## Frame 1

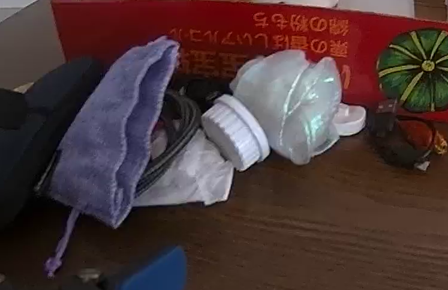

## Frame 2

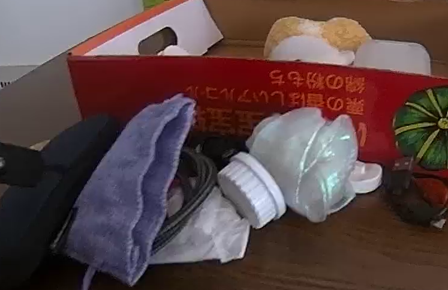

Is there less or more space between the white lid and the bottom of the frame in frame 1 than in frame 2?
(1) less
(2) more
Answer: (2)
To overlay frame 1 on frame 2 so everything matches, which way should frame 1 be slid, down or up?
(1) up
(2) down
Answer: (2)
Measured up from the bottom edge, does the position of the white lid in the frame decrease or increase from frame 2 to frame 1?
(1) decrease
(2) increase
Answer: (2)
